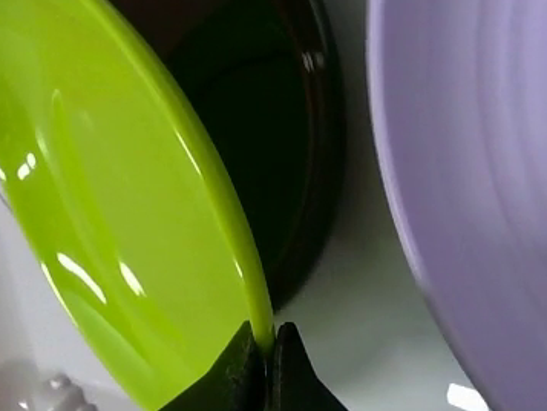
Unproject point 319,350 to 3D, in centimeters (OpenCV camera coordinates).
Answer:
(1.5, 4.7, 19.2)

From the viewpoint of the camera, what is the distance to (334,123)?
6.32 inches

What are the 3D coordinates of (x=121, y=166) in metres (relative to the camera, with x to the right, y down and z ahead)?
(-0.048, -0.012, 0.194)

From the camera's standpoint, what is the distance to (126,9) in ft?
0.666

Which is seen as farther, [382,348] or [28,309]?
[28,309]

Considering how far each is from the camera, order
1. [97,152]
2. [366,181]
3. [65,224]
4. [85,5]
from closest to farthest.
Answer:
[85,5] → [366,181] → [97,152] → [65,224]

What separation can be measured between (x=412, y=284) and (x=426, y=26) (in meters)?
0.072

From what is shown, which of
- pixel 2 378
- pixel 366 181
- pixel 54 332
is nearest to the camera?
pixel 366 181

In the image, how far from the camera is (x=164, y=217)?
18.7 centimetres

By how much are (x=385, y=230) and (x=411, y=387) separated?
48 millimetres

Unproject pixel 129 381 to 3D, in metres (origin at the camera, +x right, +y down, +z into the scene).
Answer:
(-0.053, 0.064, 0.217)

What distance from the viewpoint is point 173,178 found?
0.175 m

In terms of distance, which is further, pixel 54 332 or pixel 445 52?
pixel 54 332

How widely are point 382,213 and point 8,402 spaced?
293mm

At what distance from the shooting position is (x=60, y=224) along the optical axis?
0.228 m

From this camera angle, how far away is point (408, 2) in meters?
0.117

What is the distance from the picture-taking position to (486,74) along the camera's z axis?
13.0 cm

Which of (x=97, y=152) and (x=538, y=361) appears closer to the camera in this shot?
(x=538, y=361)

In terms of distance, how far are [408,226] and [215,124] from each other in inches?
3.43

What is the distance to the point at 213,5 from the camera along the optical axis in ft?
0.581

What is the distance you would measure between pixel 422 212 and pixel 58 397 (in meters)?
0.265

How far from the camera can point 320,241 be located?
16.9cm
